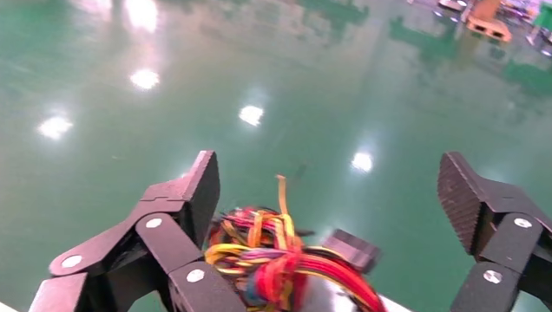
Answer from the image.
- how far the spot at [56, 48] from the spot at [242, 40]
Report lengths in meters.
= 1.24
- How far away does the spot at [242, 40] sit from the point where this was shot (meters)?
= 2.93
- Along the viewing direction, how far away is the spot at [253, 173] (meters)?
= 1.89
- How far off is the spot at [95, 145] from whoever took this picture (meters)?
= 1.81
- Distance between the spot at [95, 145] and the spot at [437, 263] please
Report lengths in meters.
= 1.66
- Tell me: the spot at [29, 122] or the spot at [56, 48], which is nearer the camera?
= spot at [29, 122]
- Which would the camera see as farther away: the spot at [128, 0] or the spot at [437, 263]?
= spot at [128, 0]
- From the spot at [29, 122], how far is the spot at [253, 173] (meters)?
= 1.07
